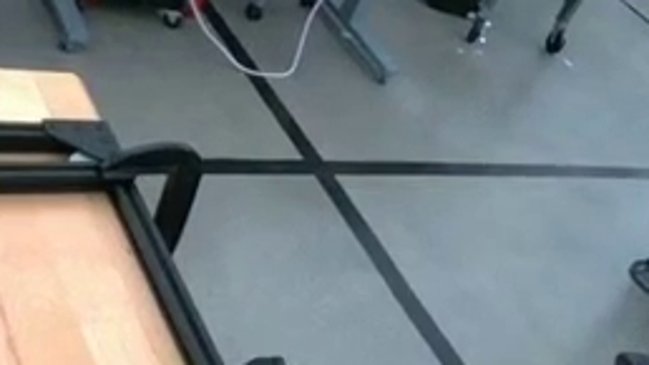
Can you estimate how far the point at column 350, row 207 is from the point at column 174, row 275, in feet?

5.9 feet

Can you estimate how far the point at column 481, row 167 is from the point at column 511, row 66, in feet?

3.5 feet

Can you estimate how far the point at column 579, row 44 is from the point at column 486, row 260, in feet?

7.9 feet

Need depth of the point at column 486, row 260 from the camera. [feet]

8.3 feet

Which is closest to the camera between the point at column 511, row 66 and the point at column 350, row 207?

The point at column 350, row 207

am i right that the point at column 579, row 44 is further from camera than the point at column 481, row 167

Yes

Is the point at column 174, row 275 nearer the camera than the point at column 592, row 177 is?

Yes

